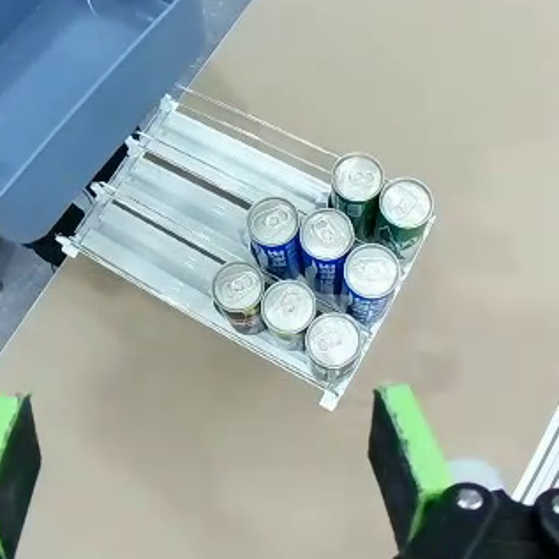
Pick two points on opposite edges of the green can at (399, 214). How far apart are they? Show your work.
Actual size ≈ 4.9 cm
Opposite edges: (379, 204), (425, 227)
Size in the image = √((425 - 379)² + (227 - 204)²) = 51 px
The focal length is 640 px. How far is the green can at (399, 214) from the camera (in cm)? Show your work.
Depth = focal length × actual size / size in the image = 640 × 4.9 / 51 = 61.5 cm
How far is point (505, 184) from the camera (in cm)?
71.3
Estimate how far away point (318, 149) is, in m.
0.77
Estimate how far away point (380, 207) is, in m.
0.58
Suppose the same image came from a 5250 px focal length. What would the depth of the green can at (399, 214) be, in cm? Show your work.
Depth = focal length × actual size / size in the image = 5250 × 4.9 / 51 = 504.4 cm
